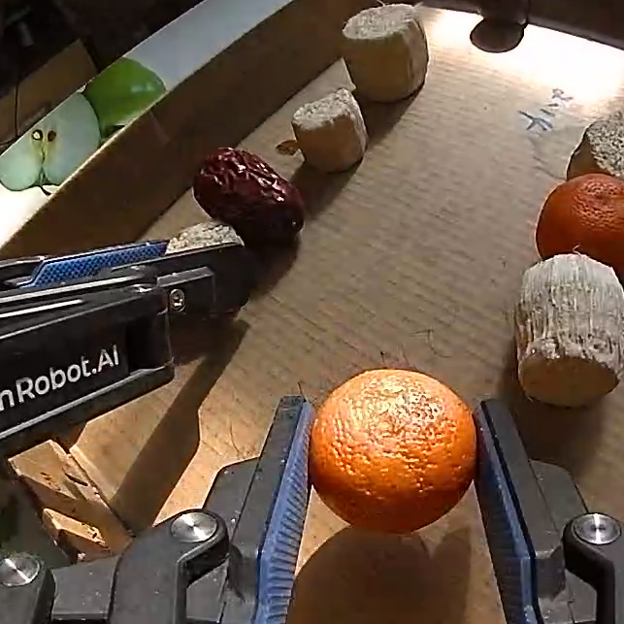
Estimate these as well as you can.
(1) To set a cup at the far right of the pair in the image, next to which object should it go, the red date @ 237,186 or the orange @ 393,440?
(A) the orange (B) the red date
Solution: A
(2) If the column index for the orange @ 393,440 were accidentally copied from the red date, would it be too small or too large, with columns numbered left to right?
(A) too small (B) too large
Solution: A
(3) If the red date were moved to exactly where the orange @ 393,440 is, would it look smaller in the photo?
(A) no (B) yes
Solution: A
